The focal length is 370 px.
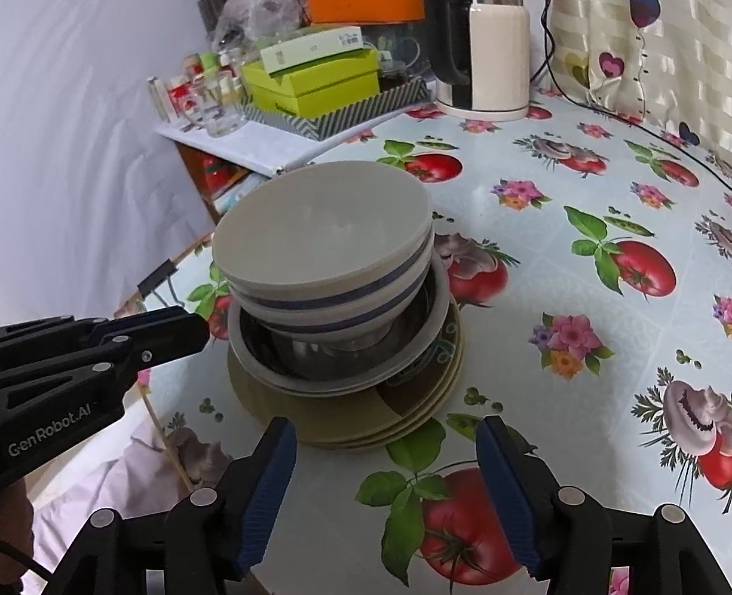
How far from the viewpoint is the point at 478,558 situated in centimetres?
14.9

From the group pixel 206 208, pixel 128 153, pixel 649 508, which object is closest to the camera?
pixel 649 508

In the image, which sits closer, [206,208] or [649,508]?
[649,508]

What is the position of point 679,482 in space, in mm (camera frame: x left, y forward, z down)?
(-191, 140, 108)

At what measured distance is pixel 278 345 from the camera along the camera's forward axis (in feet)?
0.683

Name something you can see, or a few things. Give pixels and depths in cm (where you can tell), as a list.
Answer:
- orange box [363, 2]
- white electric kettle [489, 47]: 38.3 cm
- table [593, 400]: 19.2 cm
- white shallow dish [432, 333]: 17.8 cm

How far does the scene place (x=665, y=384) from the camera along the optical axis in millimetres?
184

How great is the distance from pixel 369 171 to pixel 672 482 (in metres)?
0.263

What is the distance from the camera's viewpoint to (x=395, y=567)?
0.507ft

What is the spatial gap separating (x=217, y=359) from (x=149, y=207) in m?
0.951

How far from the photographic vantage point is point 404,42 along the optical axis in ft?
1.840

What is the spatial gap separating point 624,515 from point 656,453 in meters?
0.155

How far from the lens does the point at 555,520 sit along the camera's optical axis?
63mm

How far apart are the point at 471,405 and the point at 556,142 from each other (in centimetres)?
38.0

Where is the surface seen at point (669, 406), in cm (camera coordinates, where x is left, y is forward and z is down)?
(-20.0, 17.4, 6.7)

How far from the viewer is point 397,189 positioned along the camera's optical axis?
18.4cm

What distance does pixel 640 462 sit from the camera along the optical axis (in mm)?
158
